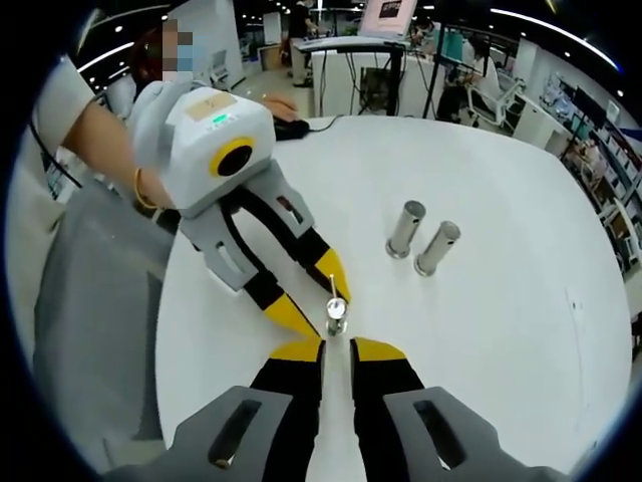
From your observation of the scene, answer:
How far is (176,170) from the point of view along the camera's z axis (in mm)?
75

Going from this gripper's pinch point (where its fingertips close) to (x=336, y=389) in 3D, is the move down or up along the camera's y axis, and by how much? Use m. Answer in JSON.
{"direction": "down", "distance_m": 0.058}

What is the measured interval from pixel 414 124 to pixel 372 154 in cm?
18.0

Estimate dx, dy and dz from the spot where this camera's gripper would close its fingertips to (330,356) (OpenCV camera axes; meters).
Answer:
(-0.004, 0.034, 0.039)

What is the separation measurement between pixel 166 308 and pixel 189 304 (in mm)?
37

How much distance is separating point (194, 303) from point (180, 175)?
0.164 metres

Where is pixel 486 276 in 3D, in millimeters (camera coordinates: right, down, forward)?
(180, 36, 197)

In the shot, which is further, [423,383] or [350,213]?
[350,213]

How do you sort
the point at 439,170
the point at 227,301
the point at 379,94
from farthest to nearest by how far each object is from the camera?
the point at 379,94
the point at 439,170
the point at 227,301

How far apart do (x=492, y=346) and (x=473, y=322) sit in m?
0.037

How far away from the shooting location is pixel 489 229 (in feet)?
0.760

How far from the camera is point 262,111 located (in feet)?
0.281

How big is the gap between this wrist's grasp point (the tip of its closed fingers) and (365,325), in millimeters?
60

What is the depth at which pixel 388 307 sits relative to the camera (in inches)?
7.33

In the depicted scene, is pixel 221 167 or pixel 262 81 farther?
pixel 262 81

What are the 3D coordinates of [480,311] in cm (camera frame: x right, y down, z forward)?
(15.9, 7.0, 17.6)

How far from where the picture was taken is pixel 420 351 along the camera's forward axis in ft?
0.531

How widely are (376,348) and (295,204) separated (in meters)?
0.114

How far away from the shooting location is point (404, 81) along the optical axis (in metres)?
1.356

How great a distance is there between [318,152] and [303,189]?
90mm

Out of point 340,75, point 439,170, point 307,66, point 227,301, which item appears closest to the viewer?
point 227,301

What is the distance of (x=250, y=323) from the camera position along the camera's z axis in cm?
17.9

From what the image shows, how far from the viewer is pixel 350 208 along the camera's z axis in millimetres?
251

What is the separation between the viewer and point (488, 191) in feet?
0.895

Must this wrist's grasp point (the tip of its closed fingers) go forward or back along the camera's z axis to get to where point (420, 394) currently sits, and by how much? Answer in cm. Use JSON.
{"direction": "back", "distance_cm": 7.4}

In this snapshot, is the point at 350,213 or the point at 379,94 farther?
the point at 379,94

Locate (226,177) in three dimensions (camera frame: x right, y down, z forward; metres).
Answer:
(-0.059, -0.038, 0.105)
